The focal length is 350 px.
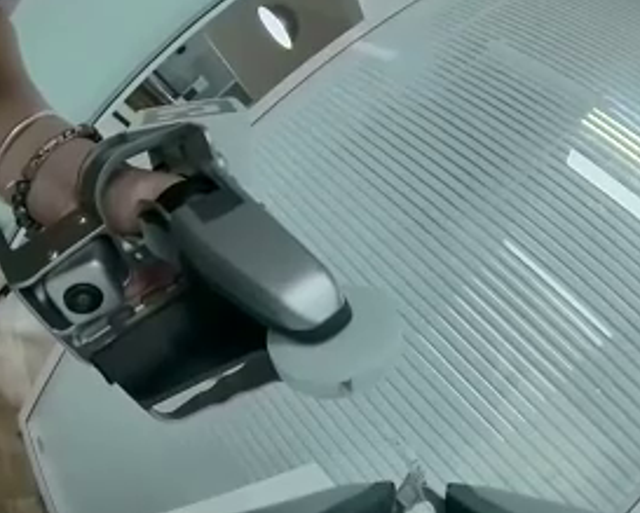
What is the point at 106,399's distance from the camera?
0.762m

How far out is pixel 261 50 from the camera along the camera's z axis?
3.093 m

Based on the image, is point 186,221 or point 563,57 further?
point 563,57

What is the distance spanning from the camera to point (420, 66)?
76.1cm

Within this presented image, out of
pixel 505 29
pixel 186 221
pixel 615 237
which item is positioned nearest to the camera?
pixel 186 221

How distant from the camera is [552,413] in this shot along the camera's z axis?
39.6 centimetres

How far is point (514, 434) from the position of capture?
40.8 centimetres

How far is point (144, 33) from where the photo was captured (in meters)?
1.437

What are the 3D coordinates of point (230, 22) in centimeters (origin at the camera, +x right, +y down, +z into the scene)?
(-82.7, -196.2, 290.7)

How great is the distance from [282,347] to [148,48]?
181.3 centimetres

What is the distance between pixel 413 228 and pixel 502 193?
6.67 inches

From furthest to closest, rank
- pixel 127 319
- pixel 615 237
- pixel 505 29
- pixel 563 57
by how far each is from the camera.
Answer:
pixel 505 29
pixel 563 57
pixel 615 237
pixel 127 319

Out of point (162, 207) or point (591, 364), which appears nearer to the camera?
point (162, 207)

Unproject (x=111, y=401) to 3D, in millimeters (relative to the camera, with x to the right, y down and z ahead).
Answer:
(-487, 303, 754)

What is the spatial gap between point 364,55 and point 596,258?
2.342 ft

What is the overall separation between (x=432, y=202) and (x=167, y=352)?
1.754 ft

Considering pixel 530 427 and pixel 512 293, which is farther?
pixel 512 293

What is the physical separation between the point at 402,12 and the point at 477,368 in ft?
3.020

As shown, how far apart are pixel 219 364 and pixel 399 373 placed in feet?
1.349

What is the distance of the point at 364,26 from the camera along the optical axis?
0.890m

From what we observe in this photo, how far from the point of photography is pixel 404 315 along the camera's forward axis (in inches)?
21.56

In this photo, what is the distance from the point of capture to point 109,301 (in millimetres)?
167

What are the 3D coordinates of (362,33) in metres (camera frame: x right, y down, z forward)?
(0.081, -0.582, 0.881)
